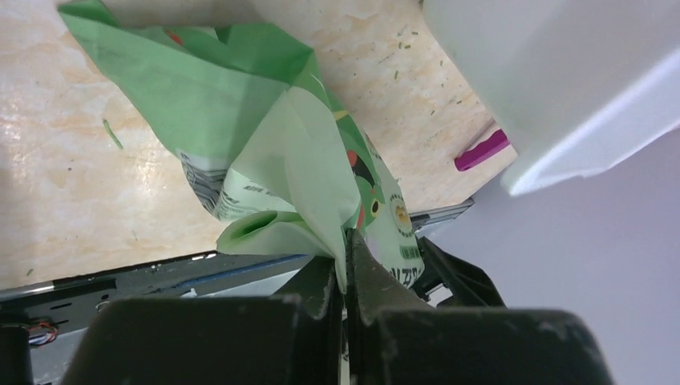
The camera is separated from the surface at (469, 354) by 3 centimetres.
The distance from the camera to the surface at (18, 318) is 30 centimetres.
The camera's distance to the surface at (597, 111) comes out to 14 centimetres.
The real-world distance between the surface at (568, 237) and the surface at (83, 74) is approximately 90 centimetres.
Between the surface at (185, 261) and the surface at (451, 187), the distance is 50 centimetres.
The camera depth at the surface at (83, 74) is 17 centimetres.
